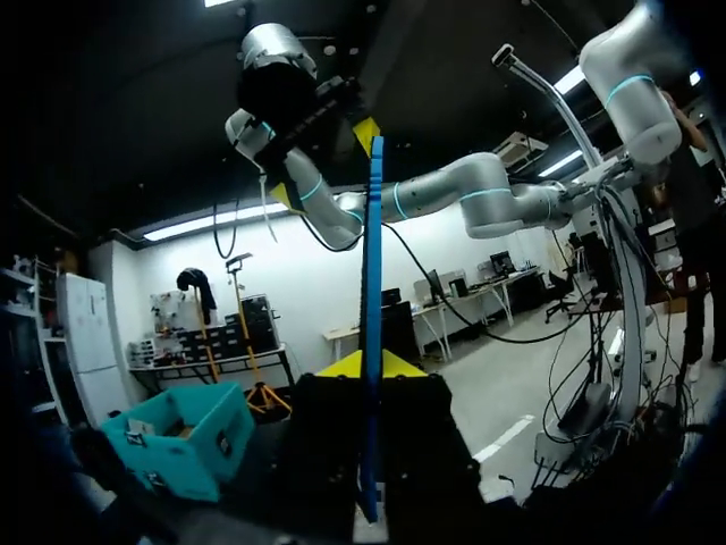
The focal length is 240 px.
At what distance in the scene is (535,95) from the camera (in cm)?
234.6

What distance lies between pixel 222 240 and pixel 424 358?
338.1 cm

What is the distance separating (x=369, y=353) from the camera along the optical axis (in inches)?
3.37

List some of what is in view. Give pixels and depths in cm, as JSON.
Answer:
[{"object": "insole", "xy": [371, 341], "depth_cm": 8.6}]

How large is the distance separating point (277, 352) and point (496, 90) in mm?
4552

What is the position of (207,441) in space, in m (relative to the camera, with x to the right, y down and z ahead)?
(-0.294, 0.317, 0.270)

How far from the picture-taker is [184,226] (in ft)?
8.099

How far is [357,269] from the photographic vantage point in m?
3.375

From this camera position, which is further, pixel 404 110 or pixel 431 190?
pixel 404 110

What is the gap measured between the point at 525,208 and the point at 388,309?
203.4 centimetres

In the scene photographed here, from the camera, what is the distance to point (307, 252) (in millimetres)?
3220

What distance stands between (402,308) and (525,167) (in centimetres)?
385.9

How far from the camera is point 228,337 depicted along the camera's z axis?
2.373 metres

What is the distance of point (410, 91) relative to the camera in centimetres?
239.5

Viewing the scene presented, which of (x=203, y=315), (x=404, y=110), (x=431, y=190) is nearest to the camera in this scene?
(x=431, y=190)

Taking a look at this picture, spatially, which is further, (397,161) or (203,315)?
(397,161)

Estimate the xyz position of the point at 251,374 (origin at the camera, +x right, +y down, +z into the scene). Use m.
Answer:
(-1.620, 1.478, 2.784)

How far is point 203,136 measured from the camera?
2105mm
